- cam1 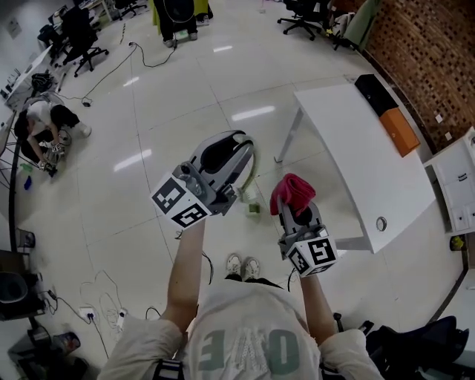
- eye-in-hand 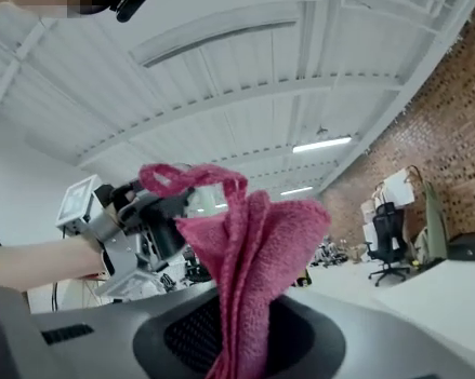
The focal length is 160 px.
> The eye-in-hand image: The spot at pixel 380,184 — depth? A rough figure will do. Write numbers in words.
Two hundred thirty-two centimetres
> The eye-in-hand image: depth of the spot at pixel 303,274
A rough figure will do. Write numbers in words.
Two hundred fifty centimetres
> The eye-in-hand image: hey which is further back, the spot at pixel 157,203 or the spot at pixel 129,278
The spot at pixel 157,203
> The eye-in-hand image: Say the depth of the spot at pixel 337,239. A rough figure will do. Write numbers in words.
Five hundred eight centimetres
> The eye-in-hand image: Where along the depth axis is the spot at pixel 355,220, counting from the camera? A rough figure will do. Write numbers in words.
Three hundred eighty-eight centimetres
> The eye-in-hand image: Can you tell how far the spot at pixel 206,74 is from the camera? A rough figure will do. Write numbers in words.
One hundred seventy-two centimetres
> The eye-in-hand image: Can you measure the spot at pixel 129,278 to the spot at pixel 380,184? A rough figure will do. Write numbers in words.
Three hundred forty-two centimetres
